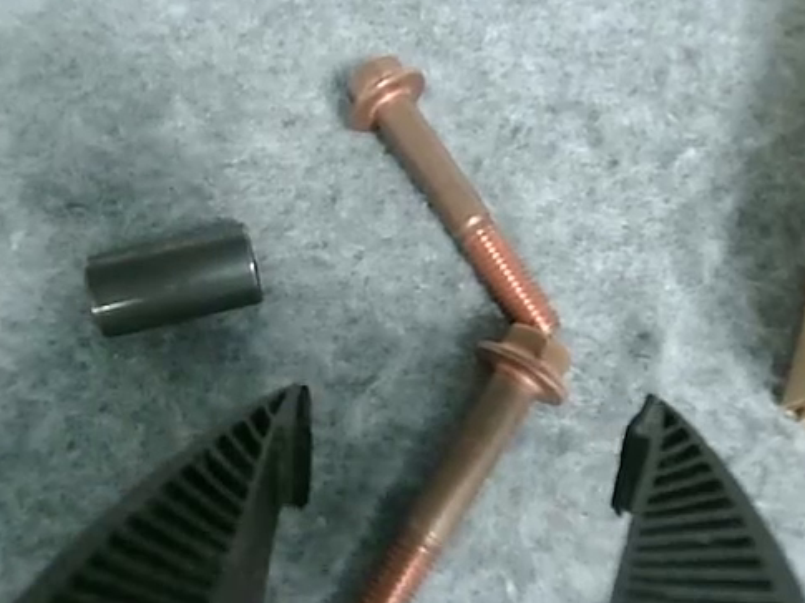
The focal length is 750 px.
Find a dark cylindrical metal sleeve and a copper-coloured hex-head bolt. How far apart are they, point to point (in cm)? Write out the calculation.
Dark cylindrical metal sleeve: at (203, 273), depth ≈ 15.0 cm
Copper-coloured hex-head bolt: at (384, 90), depth ≈ 16.9 cm
Difference in the image plane ≈ 5.5 cm
Depth difference = 16.9 − 15.0 = 1.9 cm
Total distance = √(difference in the image plane² + depth difference²) = √(5.5² + 1.9²) = 5.8 cm
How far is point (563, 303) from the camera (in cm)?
16.5
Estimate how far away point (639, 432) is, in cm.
11.7
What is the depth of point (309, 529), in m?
0.145
